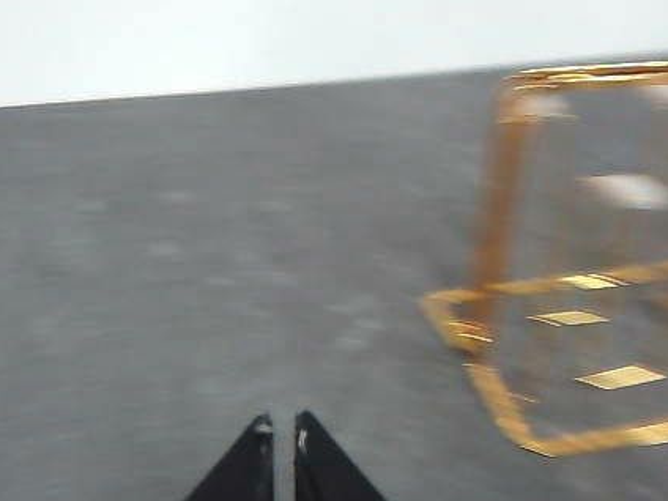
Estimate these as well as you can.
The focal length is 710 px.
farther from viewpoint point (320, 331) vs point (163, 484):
point (320, 331)
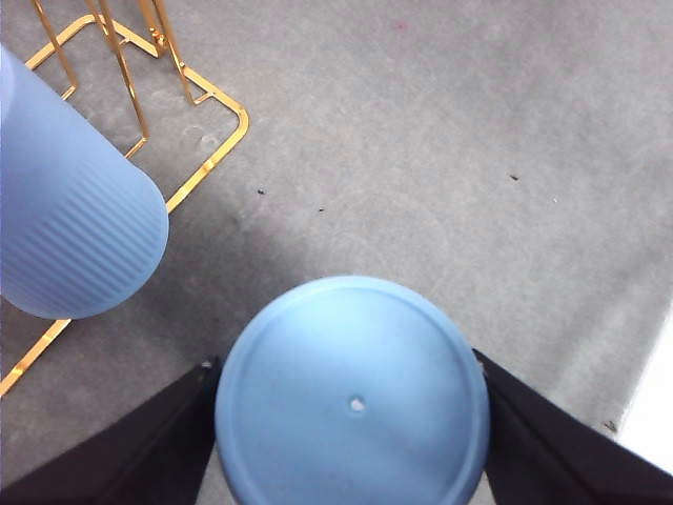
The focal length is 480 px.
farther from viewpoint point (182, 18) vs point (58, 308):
point (182, 18)
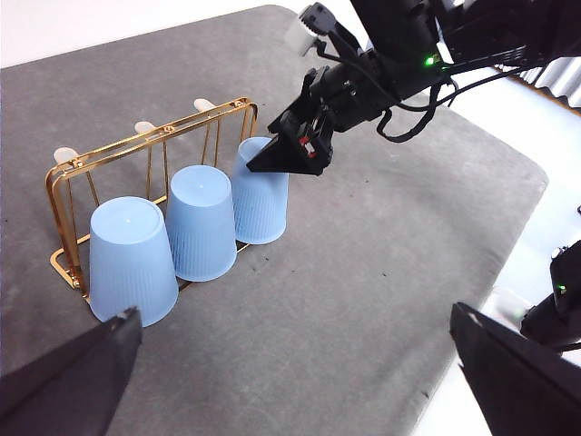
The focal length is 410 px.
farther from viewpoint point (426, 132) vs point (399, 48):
point (426, 132)
